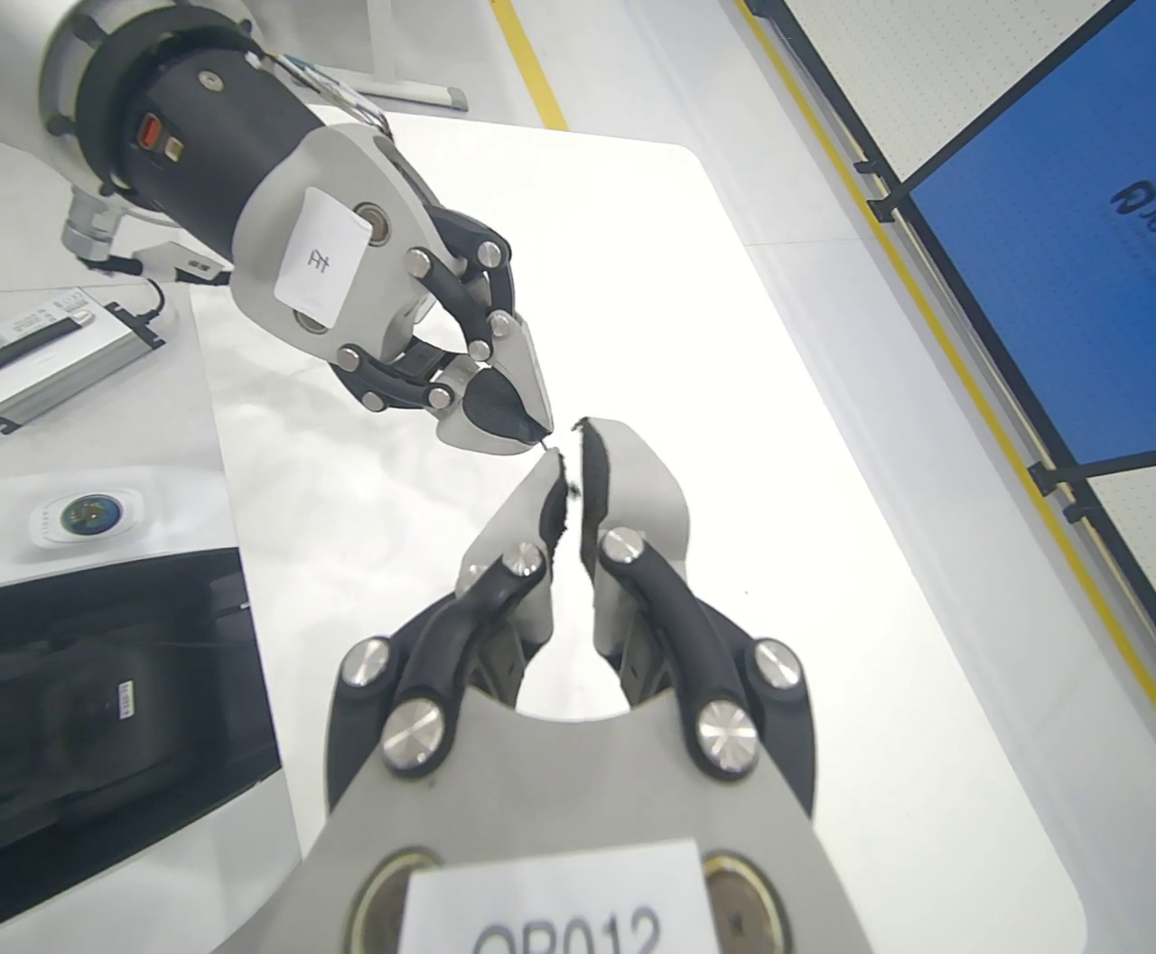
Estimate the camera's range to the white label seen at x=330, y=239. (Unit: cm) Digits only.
12.6

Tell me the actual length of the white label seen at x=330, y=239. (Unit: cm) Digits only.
3.7

